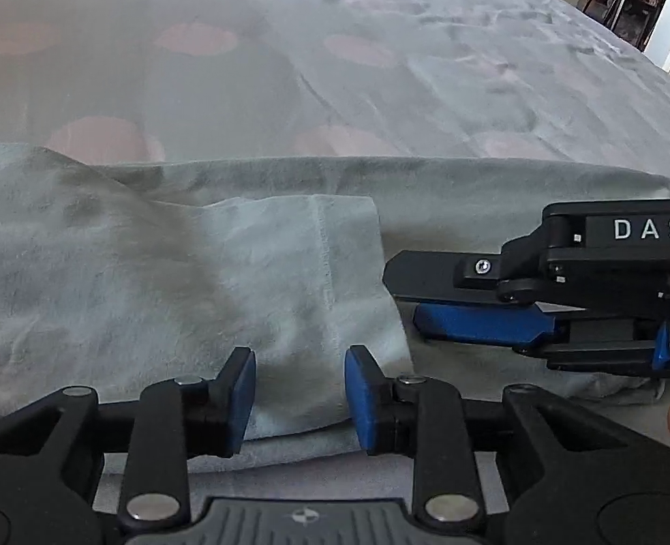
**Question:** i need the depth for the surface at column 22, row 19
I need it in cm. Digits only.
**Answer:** 35.3

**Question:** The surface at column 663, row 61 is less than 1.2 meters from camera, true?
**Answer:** No.

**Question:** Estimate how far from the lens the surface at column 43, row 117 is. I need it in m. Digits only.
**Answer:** 0.267

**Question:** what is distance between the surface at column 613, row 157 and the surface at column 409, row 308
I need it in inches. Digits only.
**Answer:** 13.1

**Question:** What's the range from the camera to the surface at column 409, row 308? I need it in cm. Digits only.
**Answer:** 22.7

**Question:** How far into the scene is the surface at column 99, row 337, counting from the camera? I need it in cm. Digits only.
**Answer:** 16.7

